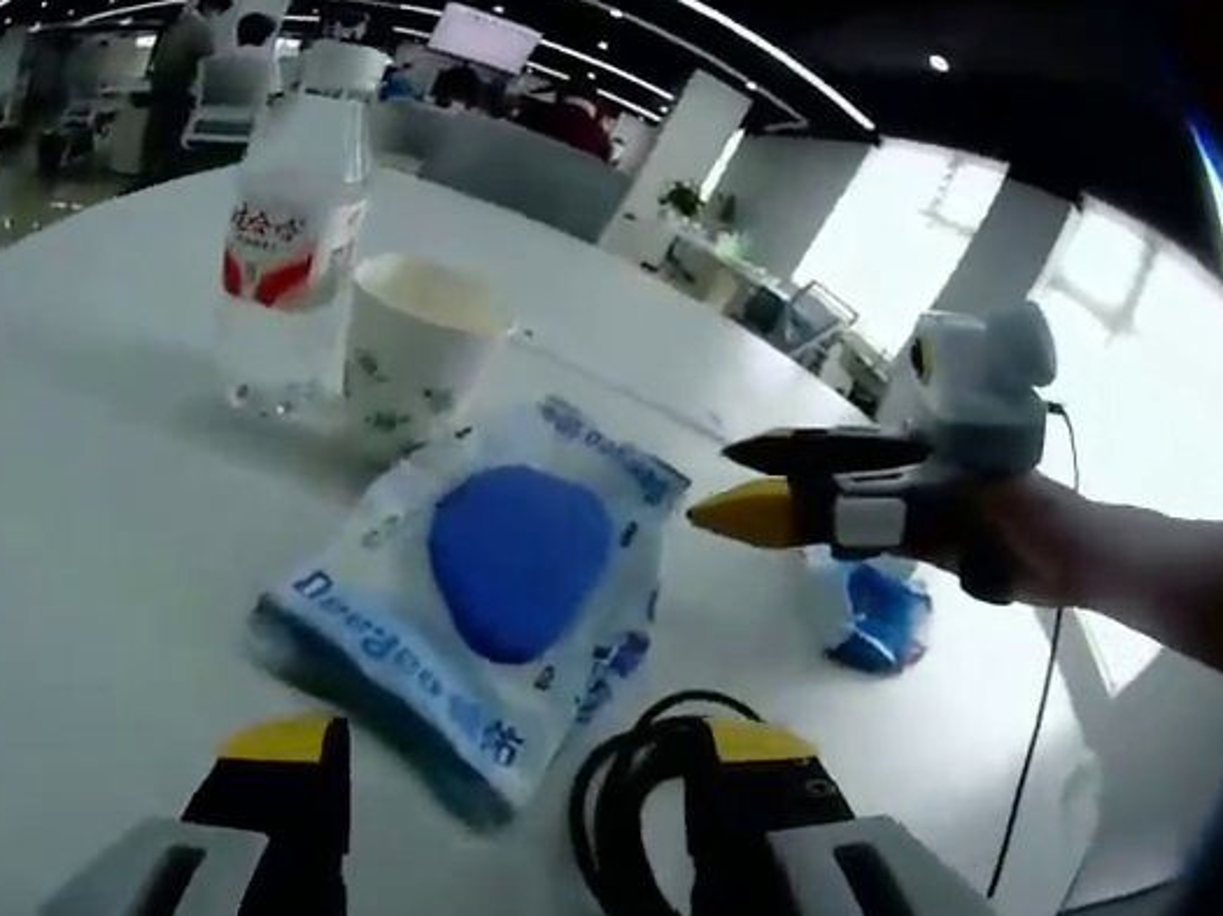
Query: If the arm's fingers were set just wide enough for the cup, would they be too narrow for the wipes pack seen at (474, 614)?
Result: Yes.
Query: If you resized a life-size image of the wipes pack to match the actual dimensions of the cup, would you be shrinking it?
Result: Yes.
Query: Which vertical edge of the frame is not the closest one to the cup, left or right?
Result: Right.
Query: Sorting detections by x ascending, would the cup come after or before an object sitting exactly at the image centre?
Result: Before.
